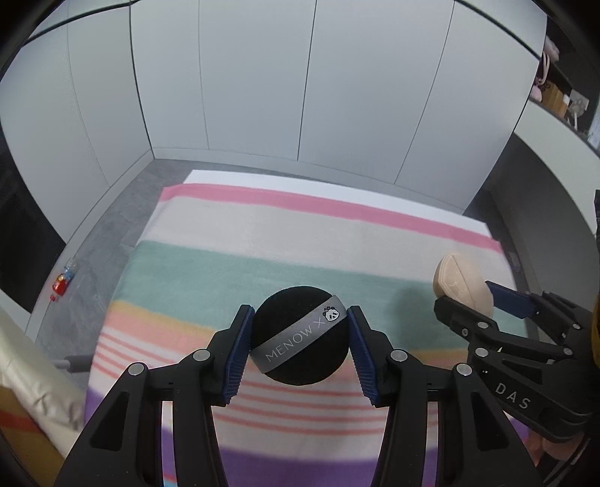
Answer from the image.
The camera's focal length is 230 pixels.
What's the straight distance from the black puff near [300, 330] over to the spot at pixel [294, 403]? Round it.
~10 centimeters
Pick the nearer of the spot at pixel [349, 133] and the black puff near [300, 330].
The black puff near [300, 330], by the look of it.
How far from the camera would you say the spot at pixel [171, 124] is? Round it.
93 centimeters or so.
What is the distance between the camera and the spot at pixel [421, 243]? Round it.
It's roughly 28 centimeters from the lens.
